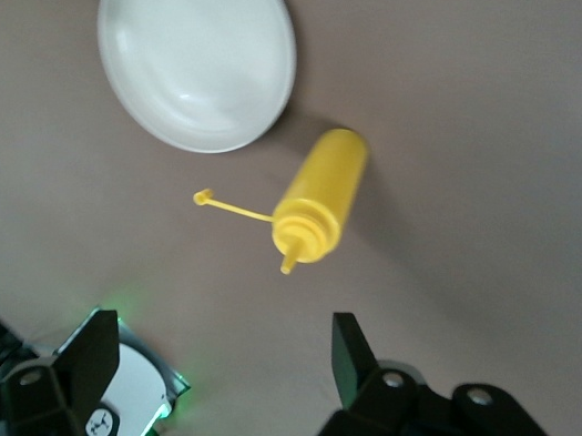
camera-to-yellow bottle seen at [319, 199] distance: 29.6 cm
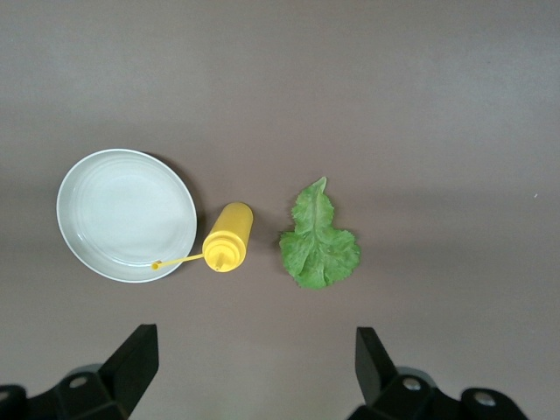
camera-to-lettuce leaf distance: 49.7 cm
